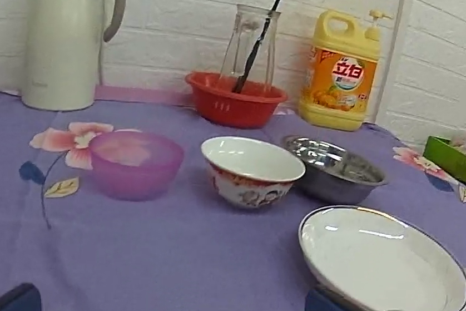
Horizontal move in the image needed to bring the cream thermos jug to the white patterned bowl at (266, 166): right.
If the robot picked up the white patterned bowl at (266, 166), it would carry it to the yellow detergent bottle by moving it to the right in the frame.
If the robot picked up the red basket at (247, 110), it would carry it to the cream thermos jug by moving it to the left in the frame.
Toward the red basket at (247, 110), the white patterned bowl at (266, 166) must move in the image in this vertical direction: up.
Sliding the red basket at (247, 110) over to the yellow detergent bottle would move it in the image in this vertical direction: up.
